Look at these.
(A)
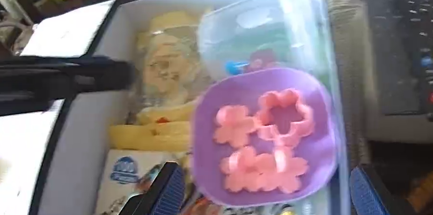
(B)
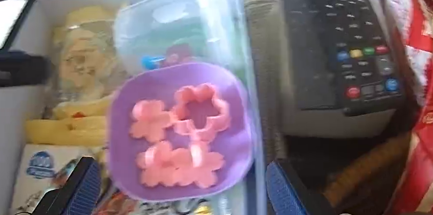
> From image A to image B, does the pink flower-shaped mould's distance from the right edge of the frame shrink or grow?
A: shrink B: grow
B: grow
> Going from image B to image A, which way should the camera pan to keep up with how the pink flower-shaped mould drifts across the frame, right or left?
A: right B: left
A: right
